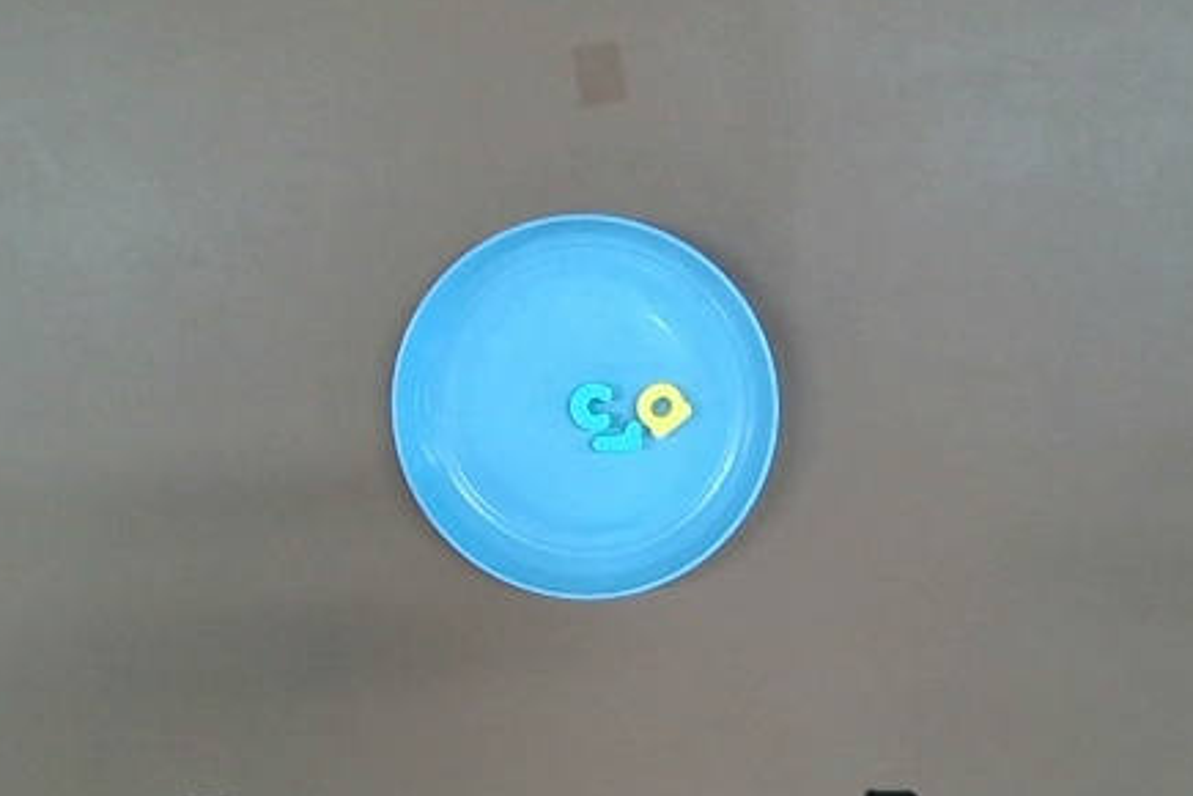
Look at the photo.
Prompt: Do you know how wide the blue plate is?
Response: 19.6 cm

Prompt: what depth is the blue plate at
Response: 55.6 cm

